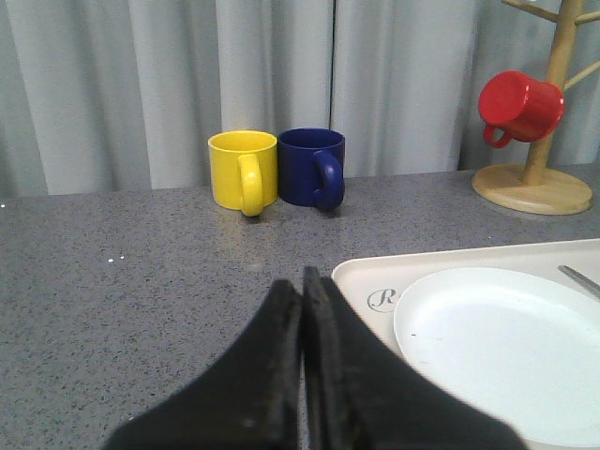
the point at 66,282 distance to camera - 45.0 centimeters
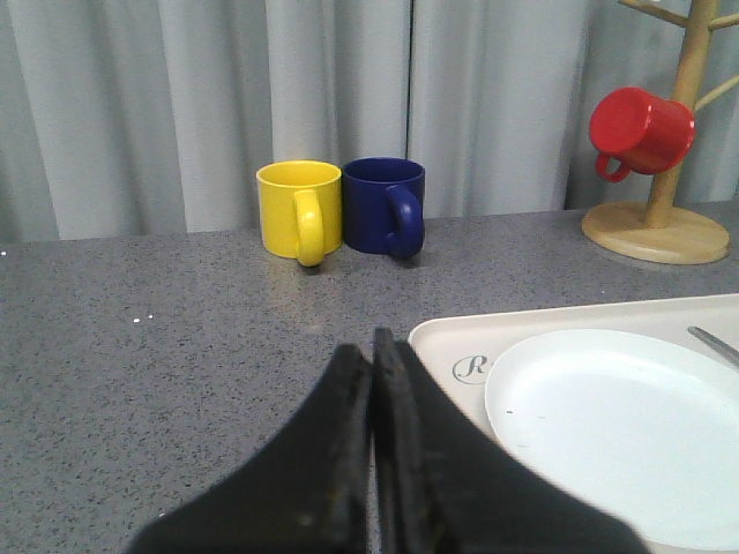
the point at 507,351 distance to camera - 40.7 centimeters
